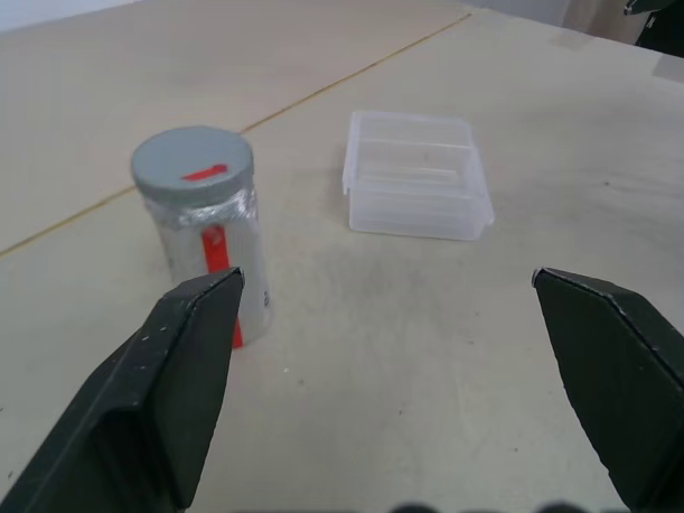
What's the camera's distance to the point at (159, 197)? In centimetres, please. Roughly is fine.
18 centimeters
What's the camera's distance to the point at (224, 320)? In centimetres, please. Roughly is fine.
9 centimeters
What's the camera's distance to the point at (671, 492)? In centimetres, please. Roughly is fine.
6 centimeters
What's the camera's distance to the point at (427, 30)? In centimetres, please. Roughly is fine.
62 centimeters
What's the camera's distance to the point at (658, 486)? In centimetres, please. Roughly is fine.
6 centimeters
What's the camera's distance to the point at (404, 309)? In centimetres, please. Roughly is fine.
26 centimeters
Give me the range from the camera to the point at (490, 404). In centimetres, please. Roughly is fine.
22 centimeters
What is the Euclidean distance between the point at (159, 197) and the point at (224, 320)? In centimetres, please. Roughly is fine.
11 centimeters
